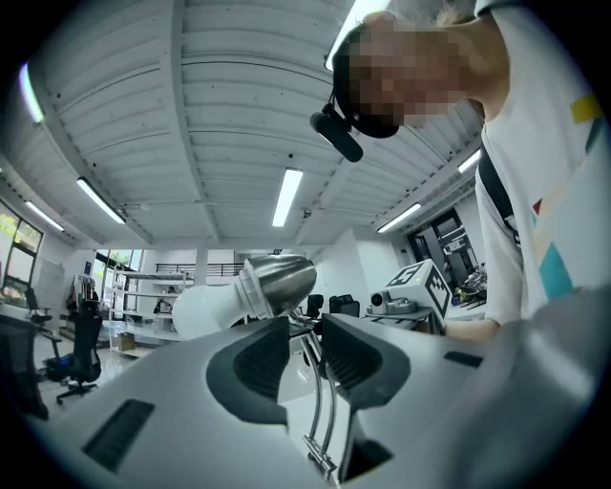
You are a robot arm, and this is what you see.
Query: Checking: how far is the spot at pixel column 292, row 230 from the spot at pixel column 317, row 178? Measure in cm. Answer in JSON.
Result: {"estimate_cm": 179.6}
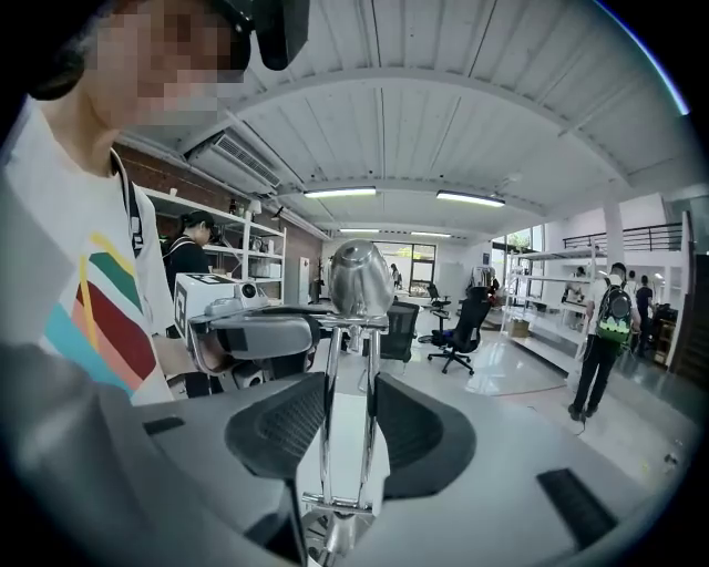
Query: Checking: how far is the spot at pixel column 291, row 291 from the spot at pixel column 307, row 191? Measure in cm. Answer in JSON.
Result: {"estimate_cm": 234.7}
